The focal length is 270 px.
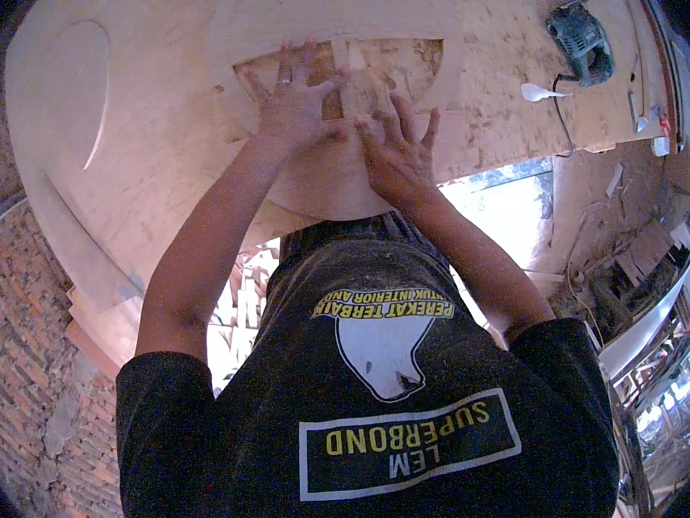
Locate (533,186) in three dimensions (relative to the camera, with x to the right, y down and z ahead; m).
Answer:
(1.106, -0.426, 1.228)

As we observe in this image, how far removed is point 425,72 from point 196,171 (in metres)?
0.420

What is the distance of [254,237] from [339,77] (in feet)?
1.032

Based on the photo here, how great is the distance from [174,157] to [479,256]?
1.653 feet

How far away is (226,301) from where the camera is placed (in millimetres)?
1468

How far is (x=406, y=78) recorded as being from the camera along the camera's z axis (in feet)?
1.131

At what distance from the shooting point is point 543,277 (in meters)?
1.463

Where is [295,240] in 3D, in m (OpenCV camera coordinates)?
(-0.098, -0.036, 0.516)

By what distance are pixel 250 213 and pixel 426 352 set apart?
0.228 m

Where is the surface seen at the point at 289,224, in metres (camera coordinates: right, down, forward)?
(-0.100, -0.062, 0.467)

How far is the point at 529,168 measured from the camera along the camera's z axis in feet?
3.795

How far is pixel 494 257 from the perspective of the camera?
0.310m

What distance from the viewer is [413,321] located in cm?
22.2

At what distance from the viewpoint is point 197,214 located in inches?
9.75

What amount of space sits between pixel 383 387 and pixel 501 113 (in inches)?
19.06

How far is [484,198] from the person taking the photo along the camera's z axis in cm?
127.7

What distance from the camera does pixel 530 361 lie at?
9.62 inches

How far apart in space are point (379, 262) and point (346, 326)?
9.2cm
